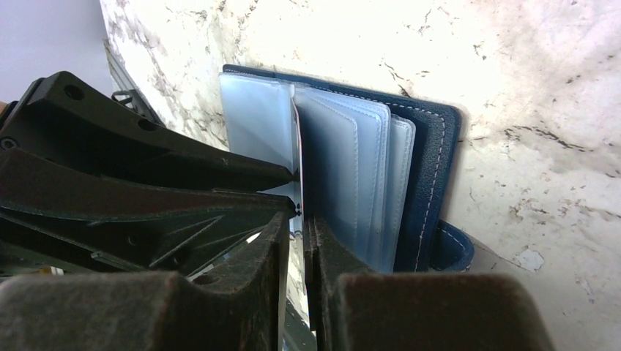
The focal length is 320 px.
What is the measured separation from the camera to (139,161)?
15.6cm

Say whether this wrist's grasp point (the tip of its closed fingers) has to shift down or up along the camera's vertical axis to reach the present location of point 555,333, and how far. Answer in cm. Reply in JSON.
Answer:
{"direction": "down", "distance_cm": 2.9}

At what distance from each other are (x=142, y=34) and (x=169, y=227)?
0.324m

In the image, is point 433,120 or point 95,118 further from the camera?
point 95,118

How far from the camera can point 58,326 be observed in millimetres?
30

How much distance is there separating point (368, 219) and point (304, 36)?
0.089 meters

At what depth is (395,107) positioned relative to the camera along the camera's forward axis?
113 mm

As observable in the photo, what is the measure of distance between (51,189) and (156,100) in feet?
1.092

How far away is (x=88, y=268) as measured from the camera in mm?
149

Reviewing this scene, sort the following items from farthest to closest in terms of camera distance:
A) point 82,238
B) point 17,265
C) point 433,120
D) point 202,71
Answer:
point 202,71 > point 17,265 > point 82,238 > point 433,120

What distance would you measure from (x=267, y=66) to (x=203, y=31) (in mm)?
91

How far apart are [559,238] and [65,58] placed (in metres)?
0.776

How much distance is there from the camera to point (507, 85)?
0.087m

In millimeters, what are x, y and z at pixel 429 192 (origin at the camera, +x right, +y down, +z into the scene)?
(41, 5, 110)

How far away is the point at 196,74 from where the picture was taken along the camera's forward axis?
0.271 m

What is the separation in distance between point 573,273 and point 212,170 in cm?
15.1

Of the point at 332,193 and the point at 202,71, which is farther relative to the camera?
the point at 202,71

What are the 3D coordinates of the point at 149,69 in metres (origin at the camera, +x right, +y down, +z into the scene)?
(-0.205, -0.136, 0.395)

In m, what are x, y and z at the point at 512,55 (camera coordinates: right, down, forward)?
(0.053, -0.032, 0.084)

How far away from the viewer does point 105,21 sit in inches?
21.52

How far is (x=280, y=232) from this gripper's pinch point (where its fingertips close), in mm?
37

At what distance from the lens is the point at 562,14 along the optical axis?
7.3 centimetres

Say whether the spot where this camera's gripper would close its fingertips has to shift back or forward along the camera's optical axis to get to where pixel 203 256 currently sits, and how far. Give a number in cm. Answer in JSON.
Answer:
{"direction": "forward", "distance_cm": 2.7}

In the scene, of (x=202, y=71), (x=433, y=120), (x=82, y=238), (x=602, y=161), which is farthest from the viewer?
(x=202, y=71)

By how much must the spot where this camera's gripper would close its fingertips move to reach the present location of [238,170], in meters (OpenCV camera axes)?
(-0.033, -0.022, 0.019)

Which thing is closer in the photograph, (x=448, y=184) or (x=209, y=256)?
(x=448, y=184)

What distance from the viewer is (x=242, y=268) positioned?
0.081 metres
